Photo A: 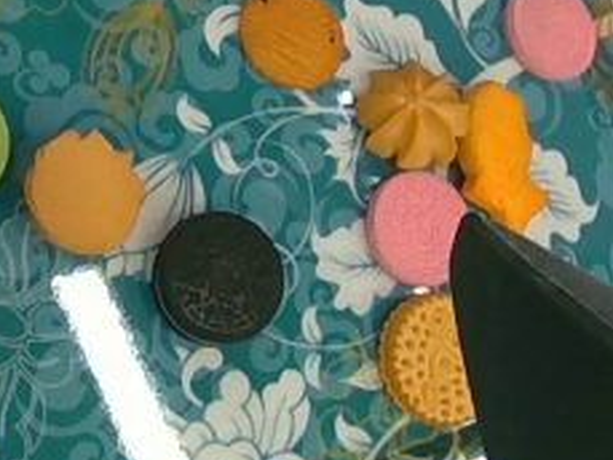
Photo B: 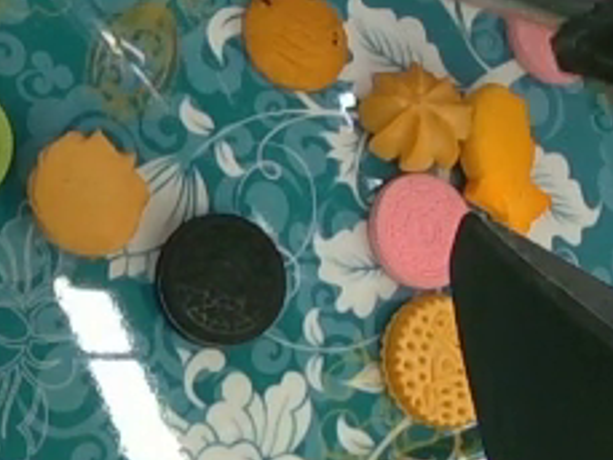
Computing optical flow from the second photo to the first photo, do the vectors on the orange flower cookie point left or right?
Right.
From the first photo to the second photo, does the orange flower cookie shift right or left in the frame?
Left.
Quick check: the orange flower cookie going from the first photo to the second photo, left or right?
Left.
